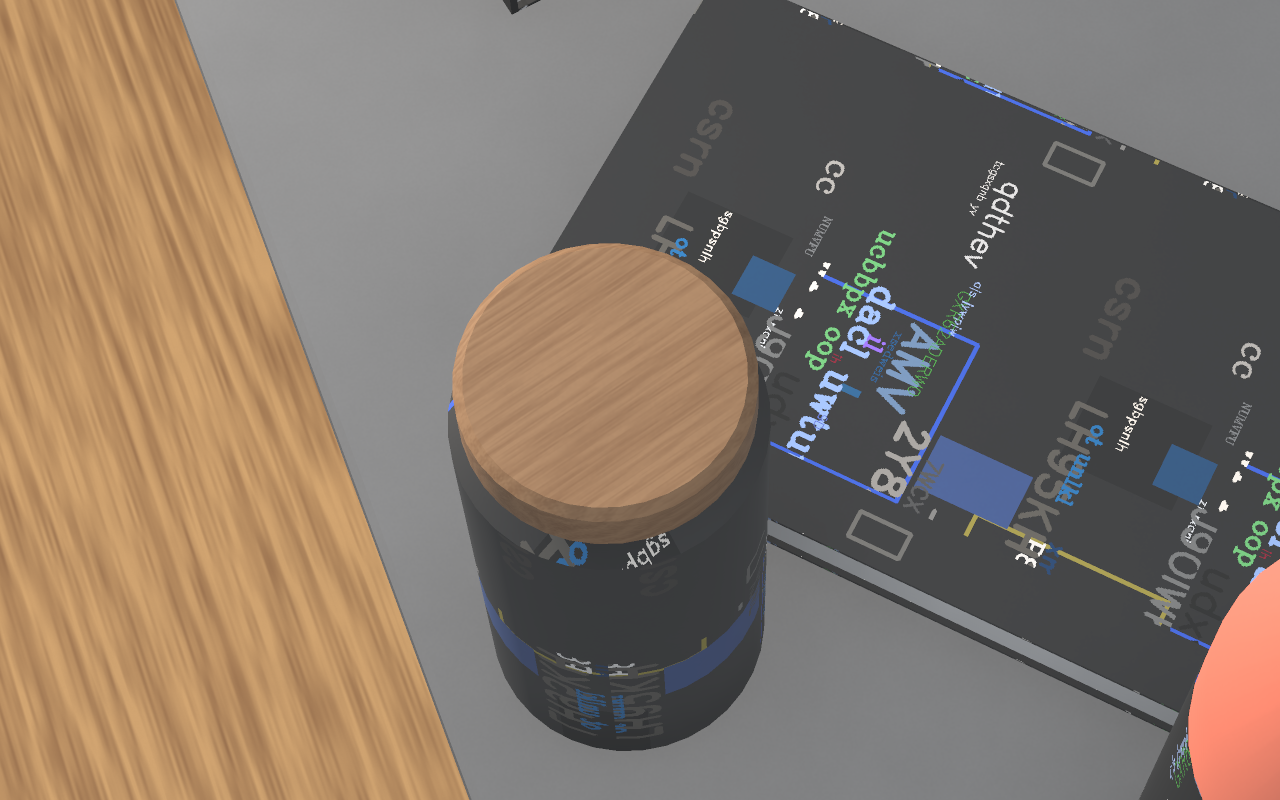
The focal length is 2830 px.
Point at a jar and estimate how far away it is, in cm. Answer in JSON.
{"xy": [615, 491], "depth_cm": 51.5}
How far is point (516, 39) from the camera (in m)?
0.718
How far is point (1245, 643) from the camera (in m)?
0.490
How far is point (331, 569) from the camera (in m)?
1.675
